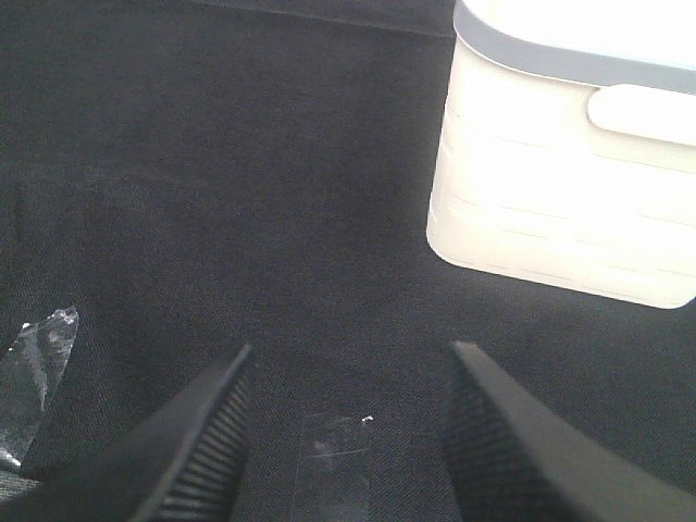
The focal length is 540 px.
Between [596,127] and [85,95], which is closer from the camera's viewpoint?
[596,127]

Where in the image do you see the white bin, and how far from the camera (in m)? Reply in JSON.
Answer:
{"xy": [566, 163], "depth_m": 0.325}

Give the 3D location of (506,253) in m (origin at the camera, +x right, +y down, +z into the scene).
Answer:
(0.117, 0.009, 0.405)

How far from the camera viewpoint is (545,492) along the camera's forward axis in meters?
0.07

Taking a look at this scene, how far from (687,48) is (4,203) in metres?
0.55

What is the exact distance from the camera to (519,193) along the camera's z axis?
353mm

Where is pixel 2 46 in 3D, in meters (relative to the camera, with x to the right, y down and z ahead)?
(-0.357, -0.202, 0.566)

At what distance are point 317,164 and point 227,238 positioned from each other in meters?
0.11

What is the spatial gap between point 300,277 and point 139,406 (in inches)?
5.52

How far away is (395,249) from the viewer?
439 mm

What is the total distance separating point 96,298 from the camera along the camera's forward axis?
39.0cm

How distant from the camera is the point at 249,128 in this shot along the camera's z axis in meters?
0.52

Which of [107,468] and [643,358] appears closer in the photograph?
[107,468]

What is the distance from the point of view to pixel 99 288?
39.5cm

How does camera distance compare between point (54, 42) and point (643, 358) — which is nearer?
point (643, 358)

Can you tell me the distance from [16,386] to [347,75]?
41.2cm

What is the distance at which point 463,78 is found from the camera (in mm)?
308

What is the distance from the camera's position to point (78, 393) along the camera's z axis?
1.136 ft
